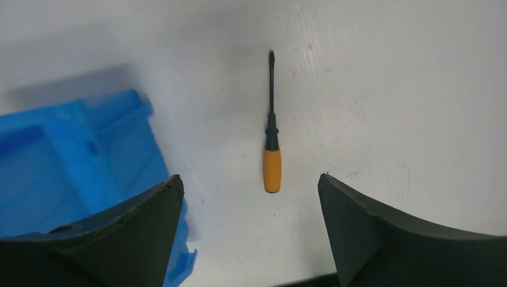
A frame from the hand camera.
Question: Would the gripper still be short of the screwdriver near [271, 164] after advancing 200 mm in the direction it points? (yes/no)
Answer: No.

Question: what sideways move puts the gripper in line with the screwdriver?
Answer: Right by 22 mm.

